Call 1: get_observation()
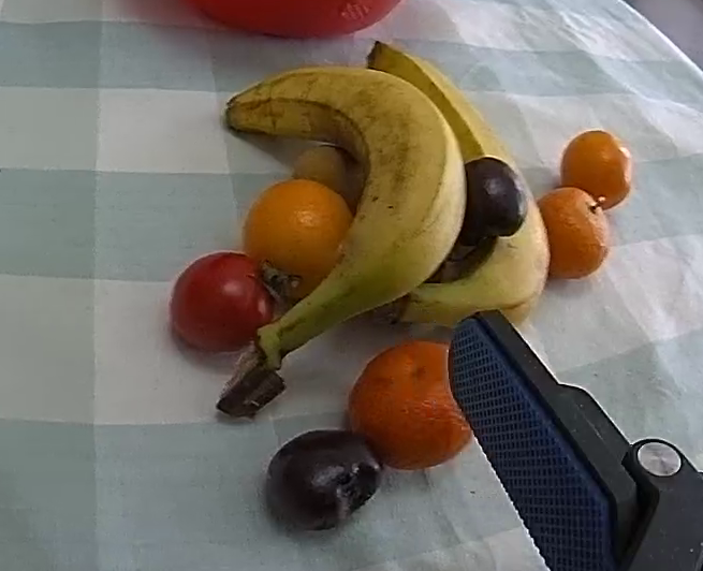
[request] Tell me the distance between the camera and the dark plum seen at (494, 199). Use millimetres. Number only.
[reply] 220
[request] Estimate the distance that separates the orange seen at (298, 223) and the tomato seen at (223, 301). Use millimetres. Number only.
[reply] 36
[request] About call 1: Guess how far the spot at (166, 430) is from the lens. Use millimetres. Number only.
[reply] 190
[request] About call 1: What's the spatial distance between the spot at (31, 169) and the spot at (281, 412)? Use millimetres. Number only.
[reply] 135
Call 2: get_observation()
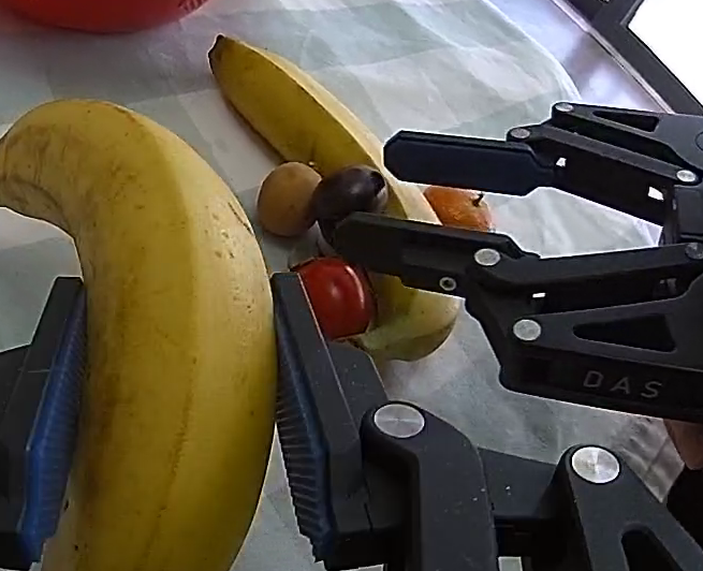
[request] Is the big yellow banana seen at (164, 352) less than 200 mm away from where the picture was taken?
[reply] yep
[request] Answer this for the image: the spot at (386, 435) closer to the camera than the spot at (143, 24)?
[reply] yep
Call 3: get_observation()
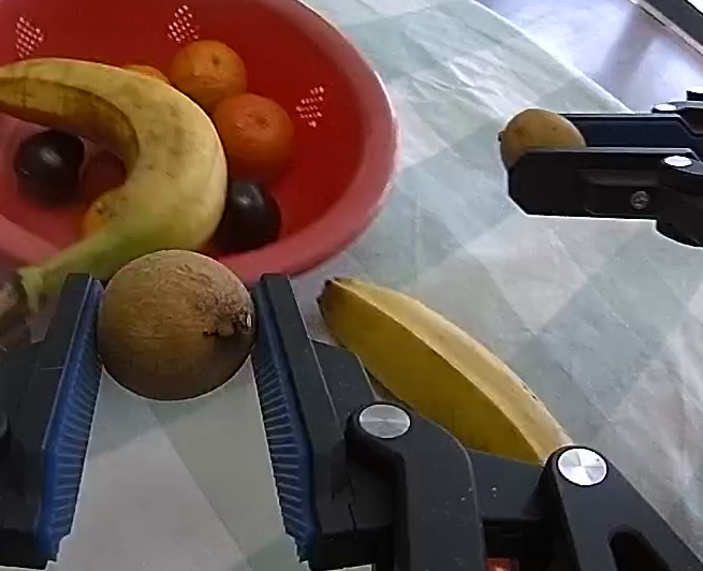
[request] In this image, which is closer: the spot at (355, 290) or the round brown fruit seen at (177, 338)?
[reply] round brown fruit seen at (177, 338)
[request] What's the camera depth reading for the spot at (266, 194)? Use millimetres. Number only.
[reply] 260
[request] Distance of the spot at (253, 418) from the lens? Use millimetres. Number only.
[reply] 232
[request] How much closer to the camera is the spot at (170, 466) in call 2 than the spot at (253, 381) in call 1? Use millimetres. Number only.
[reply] 105
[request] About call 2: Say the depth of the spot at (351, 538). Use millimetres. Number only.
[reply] 74
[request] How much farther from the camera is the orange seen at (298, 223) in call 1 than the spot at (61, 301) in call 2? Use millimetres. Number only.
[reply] 112
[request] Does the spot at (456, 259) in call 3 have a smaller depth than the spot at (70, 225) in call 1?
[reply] nope
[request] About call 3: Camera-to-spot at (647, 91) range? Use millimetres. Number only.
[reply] 1610
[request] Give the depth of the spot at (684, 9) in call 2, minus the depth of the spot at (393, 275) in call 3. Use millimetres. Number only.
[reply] 1758
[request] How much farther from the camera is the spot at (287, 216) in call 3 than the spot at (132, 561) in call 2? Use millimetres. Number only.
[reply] 190
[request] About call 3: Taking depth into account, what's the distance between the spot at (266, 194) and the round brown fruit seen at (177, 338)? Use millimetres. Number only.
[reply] 164
